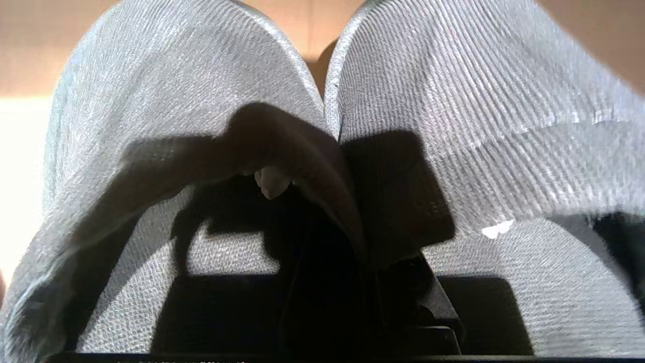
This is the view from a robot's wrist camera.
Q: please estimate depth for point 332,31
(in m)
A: approx. 0.364 meters
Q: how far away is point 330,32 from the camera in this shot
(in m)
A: approx. 0.365 meters
